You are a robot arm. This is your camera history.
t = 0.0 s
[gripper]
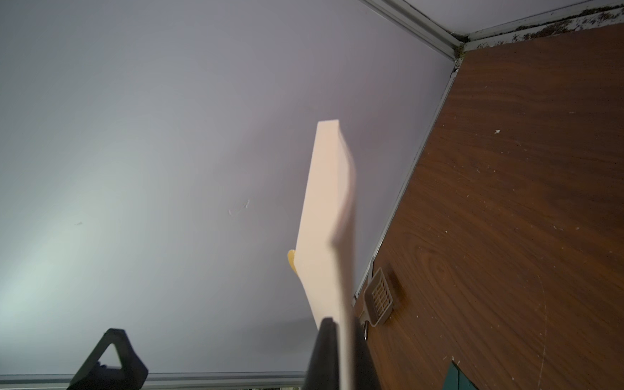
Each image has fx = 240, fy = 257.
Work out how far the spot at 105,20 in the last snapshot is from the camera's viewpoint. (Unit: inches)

16.7

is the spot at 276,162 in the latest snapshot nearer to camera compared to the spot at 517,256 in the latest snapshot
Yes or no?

No.

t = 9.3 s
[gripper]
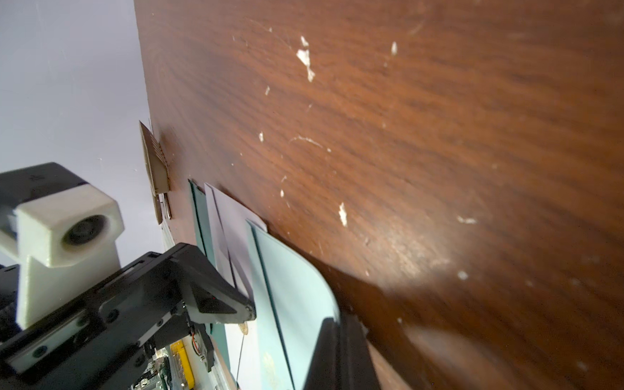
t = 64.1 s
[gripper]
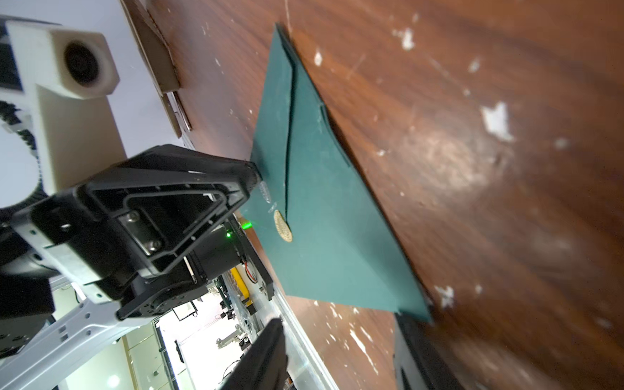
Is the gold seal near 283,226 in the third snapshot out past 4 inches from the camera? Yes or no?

Yes.

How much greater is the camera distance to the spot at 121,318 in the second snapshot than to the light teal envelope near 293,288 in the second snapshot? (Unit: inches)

1.8

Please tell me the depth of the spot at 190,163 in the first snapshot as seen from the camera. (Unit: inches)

20.5

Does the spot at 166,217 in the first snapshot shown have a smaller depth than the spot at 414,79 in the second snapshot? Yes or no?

No.

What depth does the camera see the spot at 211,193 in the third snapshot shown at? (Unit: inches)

6.2

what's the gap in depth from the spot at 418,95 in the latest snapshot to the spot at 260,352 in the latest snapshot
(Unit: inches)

0.8

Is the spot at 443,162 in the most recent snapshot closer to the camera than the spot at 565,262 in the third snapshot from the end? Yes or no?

Yes.

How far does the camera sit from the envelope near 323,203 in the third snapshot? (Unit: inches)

4.6

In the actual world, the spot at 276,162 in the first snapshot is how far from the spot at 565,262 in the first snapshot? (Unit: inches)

19.6

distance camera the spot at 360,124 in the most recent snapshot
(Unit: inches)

3.1

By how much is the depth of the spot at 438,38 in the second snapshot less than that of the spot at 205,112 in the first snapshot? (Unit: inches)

17.3

